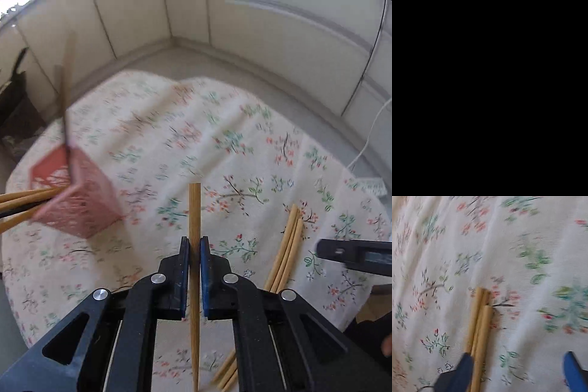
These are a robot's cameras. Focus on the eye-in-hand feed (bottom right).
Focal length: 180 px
Which is farther from the spot the photo was taken from, the spot at pixel (482, 247) or the spot at pixel (467, 357)? spot at pixel (482, 247)
Say the depth of the spot at pixel (459, 315). Report lengths in m. Round it. 0.18
Calculate the distance from the spot at pixel (419, 226) to the spot at pixel (495, 243). Report lengths in m. Round it. 0.13
Let me know the depth of the spot at pixel (495, 243). Report lengths in m. Round it. 0.16
How far is the spot at pixel (419, 226) from where the picture was taken, in m? Round it. 0.23
The spot at pixel (539, 377) or the spot at pixel (476, 243), which one's closer? spot at pixel (539, 377)
